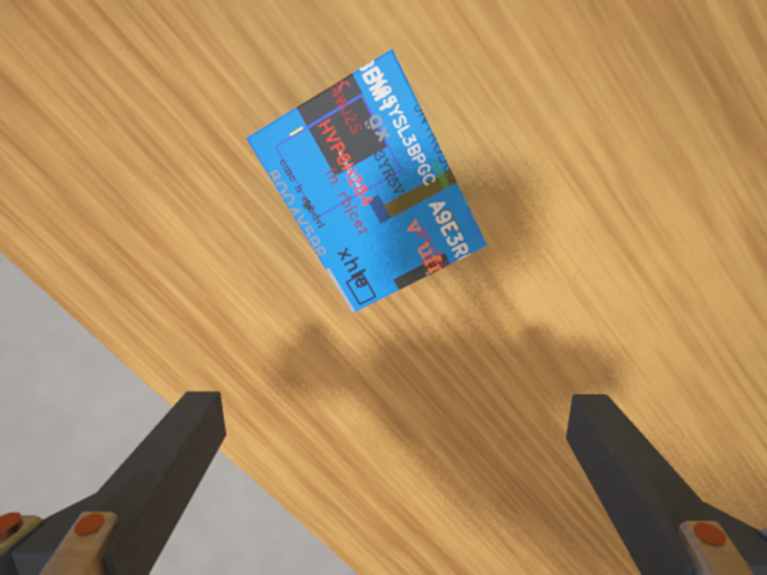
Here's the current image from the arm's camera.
Question: Quick one: lateral offset from the jaws to the box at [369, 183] in cm? Answer in a sentence.
Answer: With respect to the gripper tips, the lateral displacement of the box is 0.9 centimeters to the left.

Question: In the wrist cam, what up/down offset separates the end effector's pointing axis from the box in cm? Answer in a sentence.
Answer: Measured in the wrist cam image, the box's vertical distance from the end effector's aim line is 5.7 centimeters up.

Question: can u tell if point [495, 447] is left or right of gripper
Answer in a sentence.
Answer: To reach point [495, 447], the hand has to go right.

Question: Work out how far left or right point [246, 55] is from the claw. (Unit: cm) Answer in a sentence.
Answer: The lateral move that lines the hand up with point [246, 55] is 6.3 centimeters to the left.

Question: Work out how far left or right point [665, 77] is from the claw. (Unit: cm) Answer in a sentence.
Answer: Measured sideways from the fingers, the position of point [665, 77] is 11.1 centimeters to the right.

Question: how far forward along the gripper's axis is point [495, 447] relative to the finger tips
(Unit: cm) Answer in a sentence.
Answer: Projected onto the approach axis, the distance from the fingertips to point [495, 447] comes to 10.0 centimeters.

